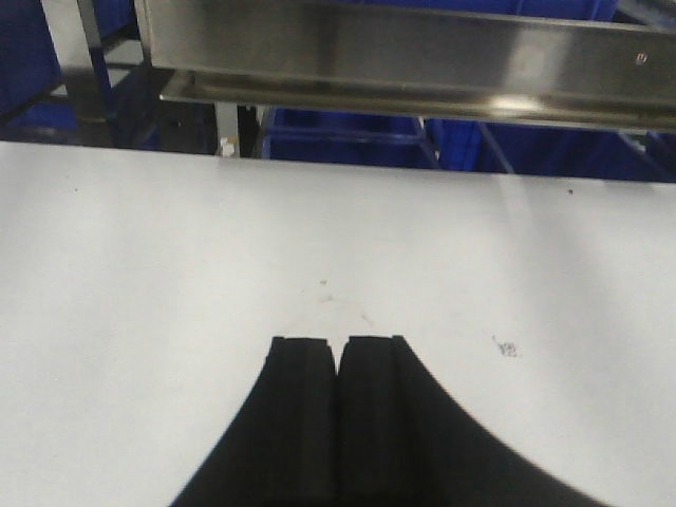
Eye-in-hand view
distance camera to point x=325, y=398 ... 9.3 cm.
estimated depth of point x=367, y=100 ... 51.4 cm.
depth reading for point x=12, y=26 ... 65.4 cm.
